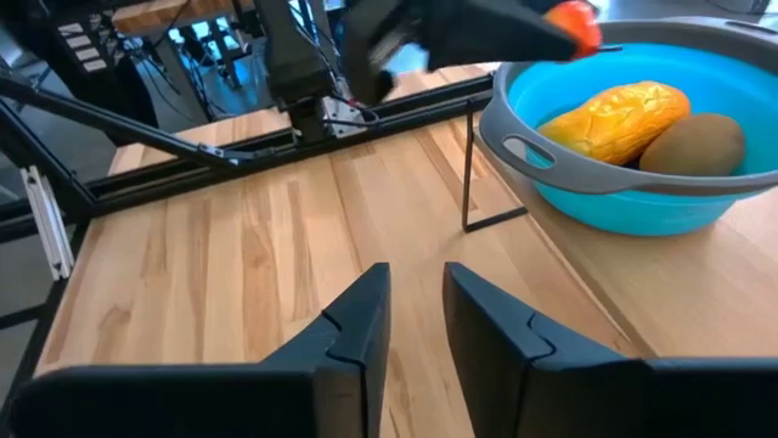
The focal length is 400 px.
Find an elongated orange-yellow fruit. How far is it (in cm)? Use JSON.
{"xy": [608, 116], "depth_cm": 28.3}
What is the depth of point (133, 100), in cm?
161.2
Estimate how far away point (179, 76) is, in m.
1.49
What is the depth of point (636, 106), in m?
0.28
